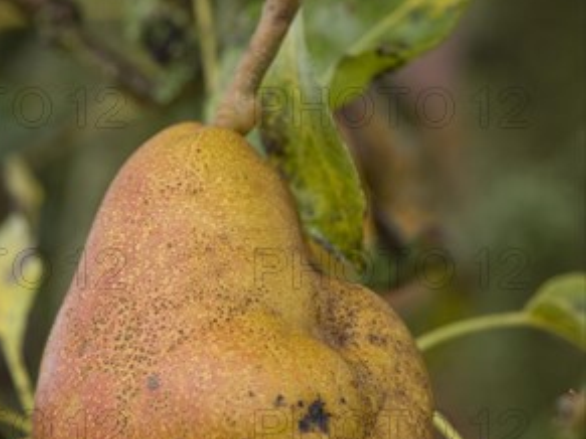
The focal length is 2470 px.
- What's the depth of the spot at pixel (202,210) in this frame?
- Approx. 41.3 cm
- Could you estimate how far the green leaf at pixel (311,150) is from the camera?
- Approx. 44.7 cm
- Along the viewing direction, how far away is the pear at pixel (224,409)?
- Approx. 39.0 cm
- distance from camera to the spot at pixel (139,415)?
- Approx. 39.4 cm
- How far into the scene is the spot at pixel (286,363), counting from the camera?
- Approx. 39.5 cm
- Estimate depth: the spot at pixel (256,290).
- Approx. 40.4 cm
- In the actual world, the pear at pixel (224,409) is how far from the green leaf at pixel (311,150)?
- Approx. 7.5 cm
